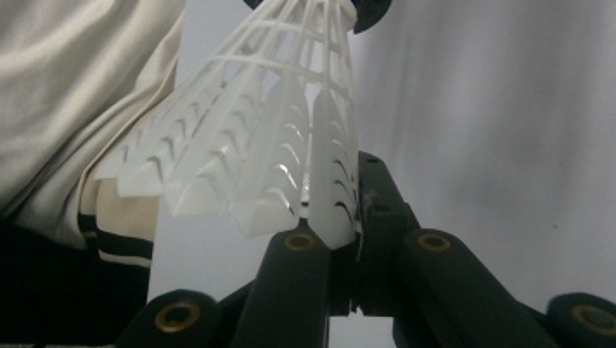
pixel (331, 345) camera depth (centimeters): 19
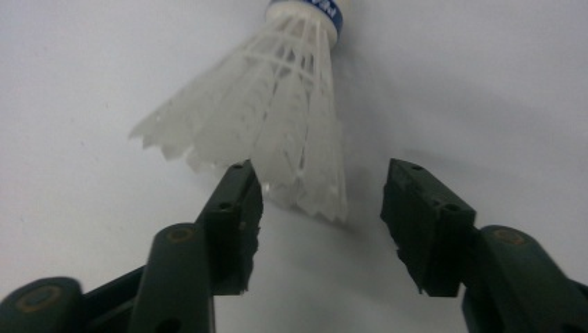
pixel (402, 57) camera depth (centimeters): 11
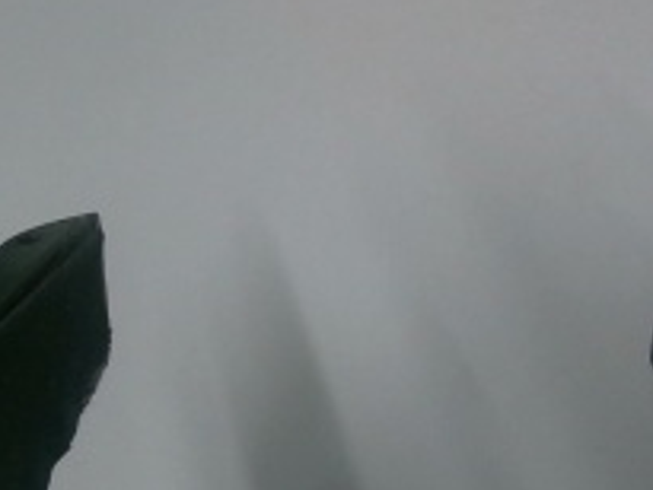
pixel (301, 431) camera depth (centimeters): 14
